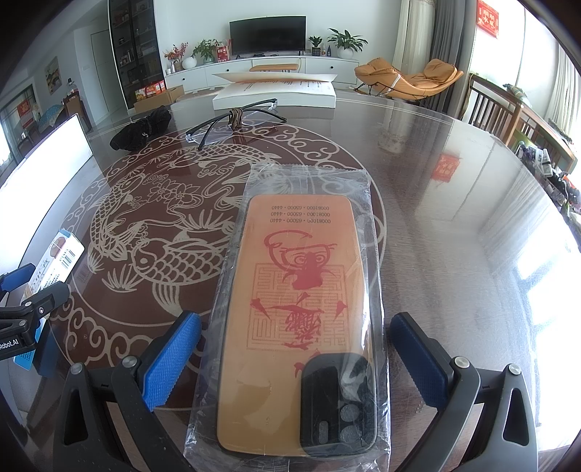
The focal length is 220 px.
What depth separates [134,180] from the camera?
7.89 inches

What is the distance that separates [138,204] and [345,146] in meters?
0.224

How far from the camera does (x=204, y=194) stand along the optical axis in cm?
17.6

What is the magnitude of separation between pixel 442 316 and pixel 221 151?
0.252 meters

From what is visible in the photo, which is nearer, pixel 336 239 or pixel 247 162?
pixel 336 239

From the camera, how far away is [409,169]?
0.206m

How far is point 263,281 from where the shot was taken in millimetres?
100

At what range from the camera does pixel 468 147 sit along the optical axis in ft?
0.899

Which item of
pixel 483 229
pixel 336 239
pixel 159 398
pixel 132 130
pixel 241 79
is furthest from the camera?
pixel 241 79

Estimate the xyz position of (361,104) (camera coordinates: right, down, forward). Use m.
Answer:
(0.123, -0.263, 0.334)

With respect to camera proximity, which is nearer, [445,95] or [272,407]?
[272,407]

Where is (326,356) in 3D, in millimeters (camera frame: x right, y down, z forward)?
(13, 42, 79)

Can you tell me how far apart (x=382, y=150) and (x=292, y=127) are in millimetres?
114

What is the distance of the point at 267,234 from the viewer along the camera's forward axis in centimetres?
11.7

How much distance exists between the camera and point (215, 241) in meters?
0.147

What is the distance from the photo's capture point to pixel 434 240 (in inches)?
5.88

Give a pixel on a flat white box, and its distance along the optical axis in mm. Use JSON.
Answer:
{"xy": [276, 93], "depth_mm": 298}

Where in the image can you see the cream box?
(58, 258)

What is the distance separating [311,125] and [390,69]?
65.79 inches

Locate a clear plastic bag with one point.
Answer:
(301,291)
